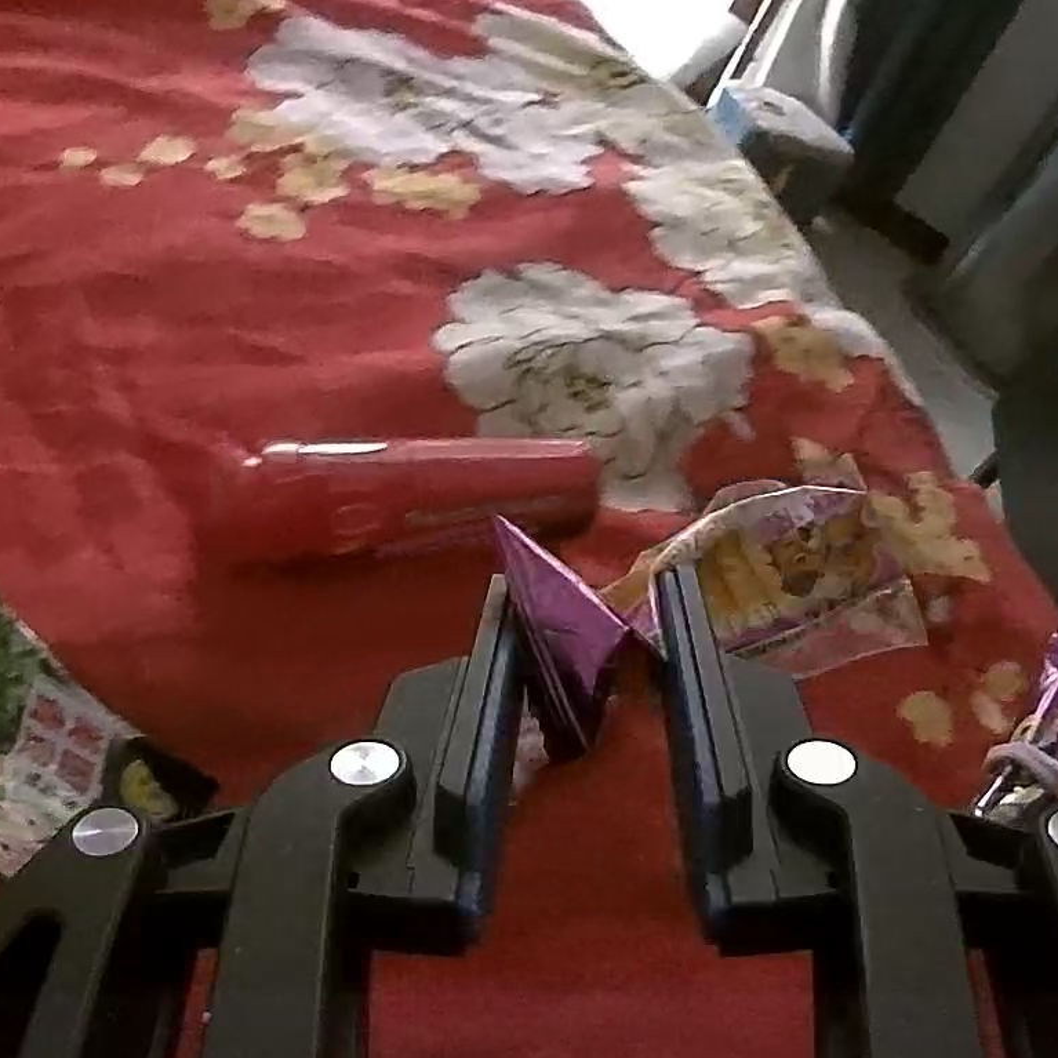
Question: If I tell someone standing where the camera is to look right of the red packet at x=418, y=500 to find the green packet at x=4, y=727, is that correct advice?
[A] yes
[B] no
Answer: B

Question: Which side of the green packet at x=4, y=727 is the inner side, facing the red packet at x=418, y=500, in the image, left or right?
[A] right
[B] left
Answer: A

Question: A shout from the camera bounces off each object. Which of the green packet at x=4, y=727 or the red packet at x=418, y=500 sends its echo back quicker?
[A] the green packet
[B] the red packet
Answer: A

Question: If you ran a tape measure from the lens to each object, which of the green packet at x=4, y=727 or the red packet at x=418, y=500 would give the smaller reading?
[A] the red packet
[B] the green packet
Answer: B

